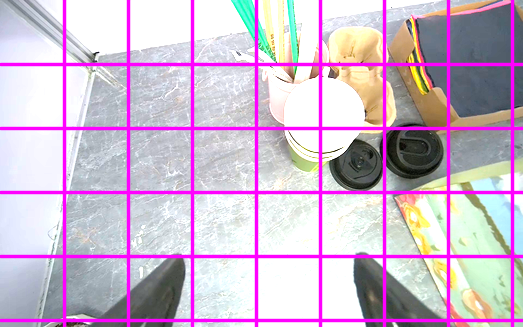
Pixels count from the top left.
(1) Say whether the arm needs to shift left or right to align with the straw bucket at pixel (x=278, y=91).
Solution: right
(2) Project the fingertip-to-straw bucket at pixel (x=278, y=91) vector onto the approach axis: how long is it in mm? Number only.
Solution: 245
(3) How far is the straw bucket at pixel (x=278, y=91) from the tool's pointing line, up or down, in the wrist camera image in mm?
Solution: 50 up
